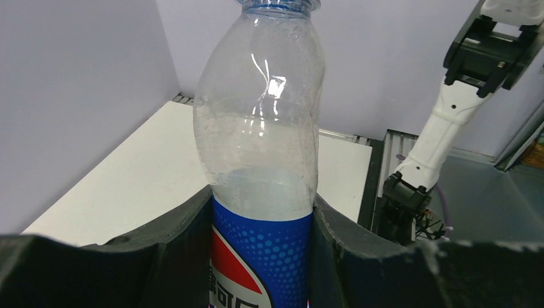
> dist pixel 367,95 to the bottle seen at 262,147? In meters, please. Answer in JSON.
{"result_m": 0.748}
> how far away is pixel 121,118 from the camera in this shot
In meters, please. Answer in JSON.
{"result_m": 0.811}
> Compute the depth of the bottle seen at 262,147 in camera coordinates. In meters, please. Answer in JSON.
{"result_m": 0.090}
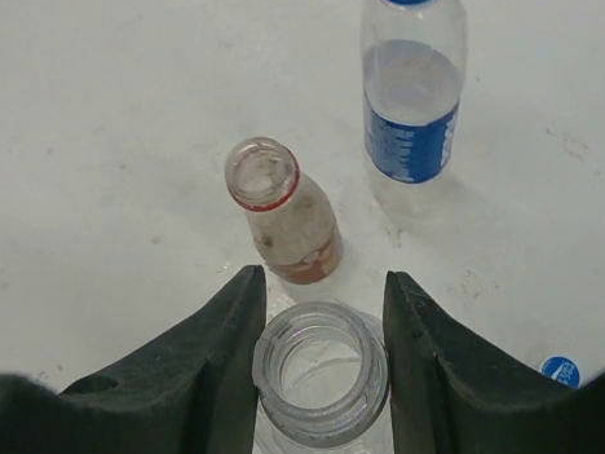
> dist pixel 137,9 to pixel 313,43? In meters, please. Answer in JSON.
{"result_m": 0.180}
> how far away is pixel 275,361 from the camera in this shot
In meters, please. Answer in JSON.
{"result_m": 0.107}
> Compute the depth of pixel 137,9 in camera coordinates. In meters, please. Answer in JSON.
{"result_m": 0.544}
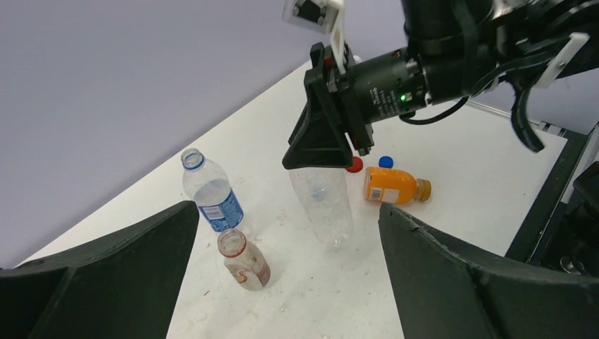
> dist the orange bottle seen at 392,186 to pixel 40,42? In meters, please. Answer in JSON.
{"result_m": 0.636}
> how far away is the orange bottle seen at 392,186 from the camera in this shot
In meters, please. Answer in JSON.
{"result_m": 0.555}
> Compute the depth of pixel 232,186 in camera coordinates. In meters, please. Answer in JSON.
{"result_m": 0.678}
